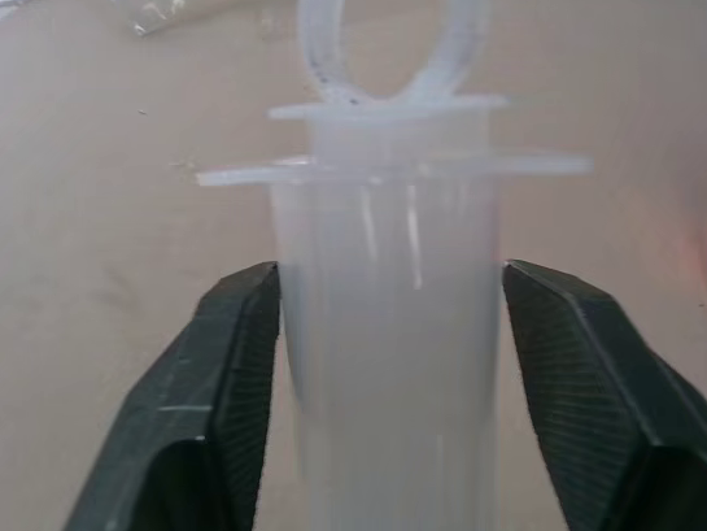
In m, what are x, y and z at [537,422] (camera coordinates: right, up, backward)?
(0.029, -0.025, -0.084)

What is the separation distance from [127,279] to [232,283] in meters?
0.064

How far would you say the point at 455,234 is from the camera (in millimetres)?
83

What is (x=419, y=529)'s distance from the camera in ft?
0.296

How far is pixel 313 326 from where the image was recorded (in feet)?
0.287

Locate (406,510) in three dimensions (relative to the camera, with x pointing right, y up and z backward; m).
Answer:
(0.009, -0.043, -0.090)

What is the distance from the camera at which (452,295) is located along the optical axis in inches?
3.44

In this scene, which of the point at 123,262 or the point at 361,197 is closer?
the point at 361,197

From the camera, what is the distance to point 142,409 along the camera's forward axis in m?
0.061

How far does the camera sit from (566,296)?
7.0 centimetres

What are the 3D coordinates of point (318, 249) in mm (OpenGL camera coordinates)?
(-6, 2, -82)

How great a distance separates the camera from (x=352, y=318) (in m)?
0.089

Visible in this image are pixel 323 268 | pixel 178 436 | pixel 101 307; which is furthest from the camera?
pixel 101 307

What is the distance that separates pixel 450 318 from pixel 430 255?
12 mm

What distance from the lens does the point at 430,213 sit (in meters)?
0.080

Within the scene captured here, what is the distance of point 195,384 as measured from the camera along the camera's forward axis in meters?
0.063

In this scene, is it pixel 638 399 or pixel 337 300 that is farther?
pixel 337 300

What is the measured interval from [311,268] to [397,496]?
4.3cm

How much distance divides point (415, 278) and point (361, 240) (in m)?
0.014

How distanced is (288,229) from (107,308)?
0.226 ft

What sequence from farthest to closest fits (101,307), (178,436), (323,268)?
(101,307) > (323,268) > (178,436)

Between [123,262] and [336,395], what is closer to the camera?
[336,395]
